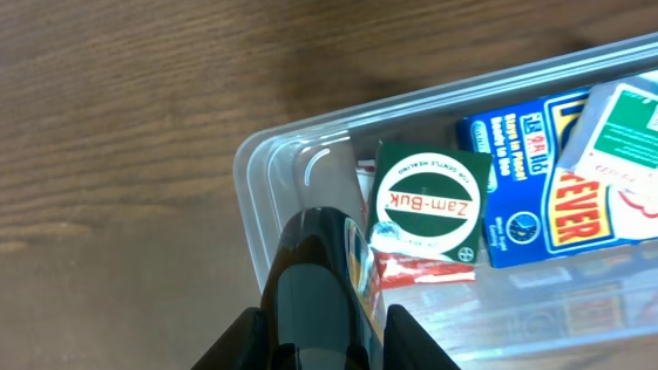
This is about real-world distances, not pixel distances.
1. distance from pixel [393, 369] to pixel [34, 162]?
33.8 cm
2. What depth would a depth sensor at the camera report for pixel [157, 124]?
28.6 cm
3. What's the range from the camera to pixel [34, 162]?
29.7 cm
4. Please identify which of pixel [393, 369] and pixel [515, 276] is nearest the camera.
pixel [393, 369]
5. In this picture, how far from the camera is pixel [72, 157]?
29.4 cm
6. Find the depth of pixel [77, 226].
30.0 cm
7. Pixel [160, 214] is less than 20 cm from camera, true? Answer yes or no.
no
